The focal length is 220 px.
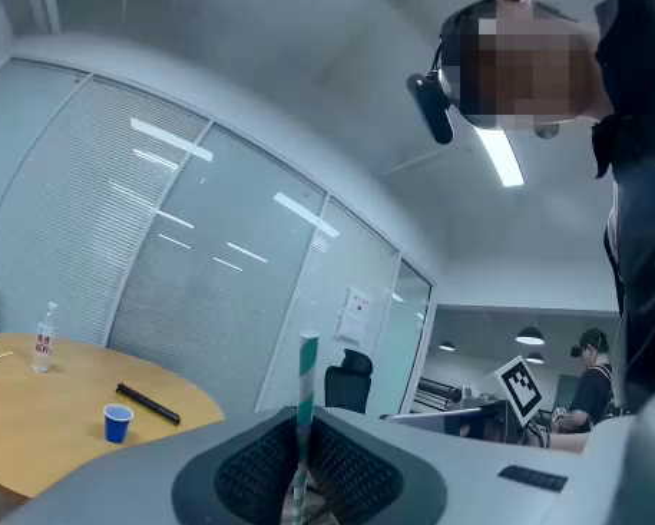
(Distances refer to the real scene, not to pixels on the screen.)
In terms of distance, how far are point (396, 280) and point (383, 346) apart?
0.741 m

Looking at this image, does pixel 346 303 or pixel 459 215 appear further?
pixel 459 215

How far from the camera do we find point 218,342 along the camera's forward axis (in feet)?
3.996

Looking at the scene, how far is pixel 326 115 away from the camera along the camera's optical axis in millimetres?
2016

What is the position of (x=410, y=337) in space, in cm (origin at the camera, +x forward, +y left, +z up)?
(256.5, -106.8, -91.6)

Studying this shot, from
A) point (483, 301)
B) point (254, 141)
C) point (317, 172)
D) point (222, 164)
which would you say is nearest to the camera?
point (222, 164)

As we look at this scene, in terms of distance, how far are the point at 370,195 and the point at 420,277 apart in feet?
4.224

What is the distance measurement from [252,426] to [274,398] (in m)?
1.645

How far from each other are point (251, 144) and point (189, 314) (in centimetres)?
131.6

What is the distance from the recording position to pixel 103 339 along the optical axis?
0.792 m

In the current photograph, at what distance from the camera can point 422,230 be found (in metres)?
2.866

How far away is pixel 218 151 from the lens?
1.376 metres

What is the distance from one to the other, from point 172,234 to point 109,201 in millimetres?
454

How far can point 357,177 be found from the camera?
2200 mm

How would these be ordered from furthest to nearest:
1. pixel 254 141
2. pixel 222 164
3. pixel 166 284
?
pixel 254 141 → pixel 222 164 → pixel 166 284

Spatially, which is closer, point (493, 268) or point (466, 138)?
point (466, 138)

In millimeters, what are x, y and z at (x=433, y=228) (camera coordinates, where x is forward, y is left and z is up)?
(3063, -1527, 513)

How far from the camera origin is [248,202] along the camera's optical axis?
1.469m

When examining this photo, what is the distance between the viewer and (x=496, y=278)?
2.551 m

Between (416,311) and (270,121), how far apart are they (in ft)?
8.603

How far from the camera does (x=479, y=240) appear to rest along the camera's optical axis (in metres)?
3.009

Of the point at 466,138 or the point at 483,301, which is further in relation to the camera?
the point at 483,301

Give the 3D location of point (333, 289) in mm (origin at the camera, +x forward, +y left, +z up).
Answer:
(1831, -51, -223)
